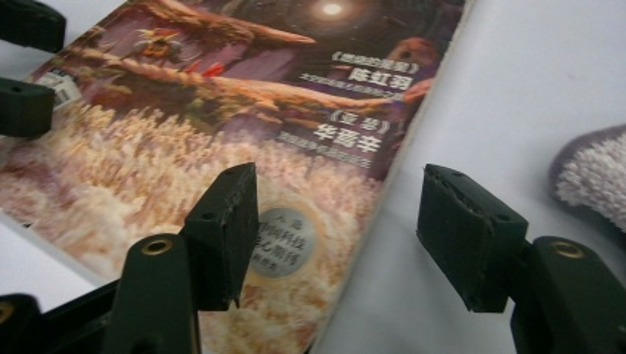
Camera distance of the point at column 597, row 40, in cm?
15 cm

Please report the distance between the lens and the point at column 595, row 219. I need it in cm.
11 cm

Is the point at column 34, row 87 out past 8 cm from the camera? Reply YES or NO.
YES

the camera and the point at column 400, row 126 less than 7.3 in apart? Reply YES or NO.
YES

